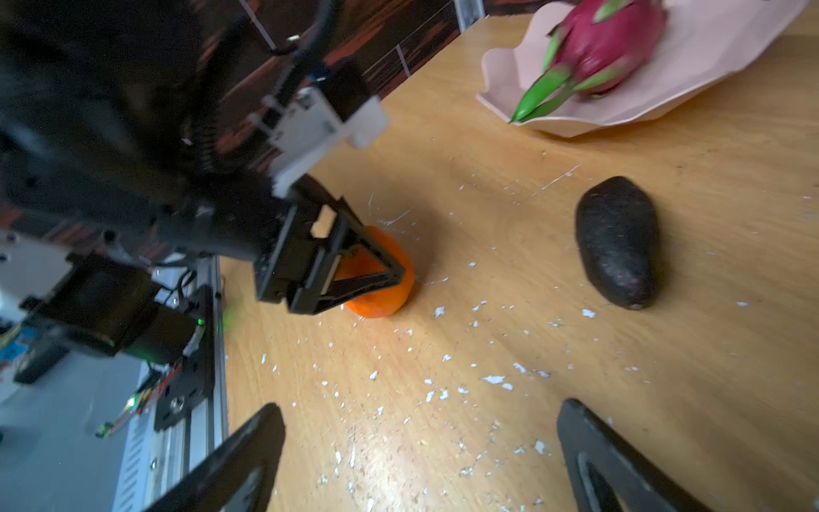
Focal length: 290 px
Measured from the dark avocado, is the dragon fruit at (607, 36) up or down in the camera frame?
Up
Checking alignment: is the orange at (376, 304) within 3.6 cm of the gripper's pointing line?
Nope
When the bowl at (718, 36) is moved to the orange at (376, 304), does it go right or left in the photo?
Left
